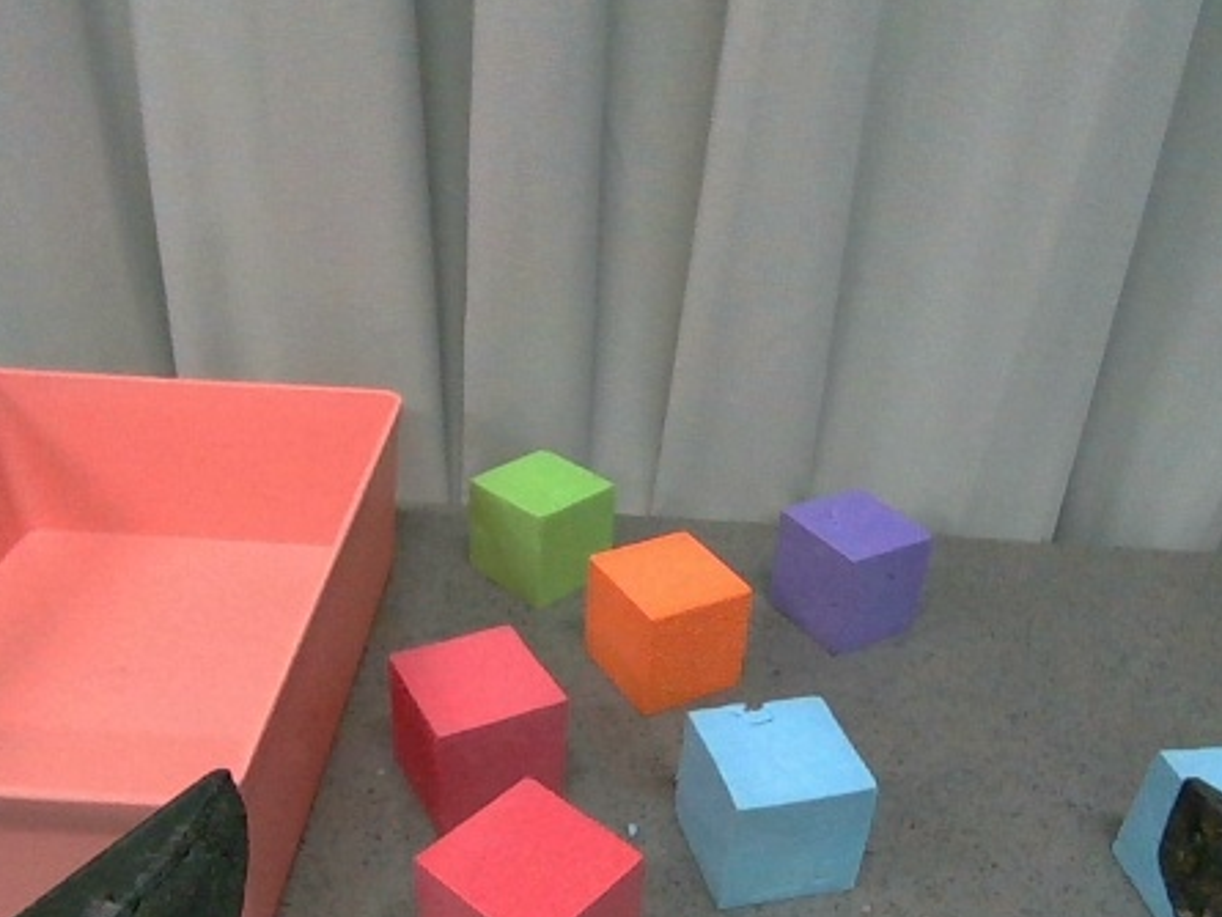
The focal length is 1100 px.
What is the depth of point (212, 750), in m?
0.509
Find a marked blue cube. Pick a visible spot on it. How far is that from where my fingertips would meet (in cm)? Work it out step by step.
Where the fingertips would meet: pixel (705, 813), depth ≈ 10.2 cm
Marked blue cube: pixel (775, 792), depth ≈ 42.2 cm
Forward = object depth − fingertip depth = 42.2 − 10.2 = 32.0 cm
Right of the fingertips ≈ 5.9 cm
Down from the fingertips ≈ 5.0 cm
Total distance = √(forward² + right² + down²) = √(32.0² + 5.9² + 5.0²) = 32.9 cm
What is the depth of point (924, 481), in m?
0.697
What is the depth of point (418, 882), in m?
0.390
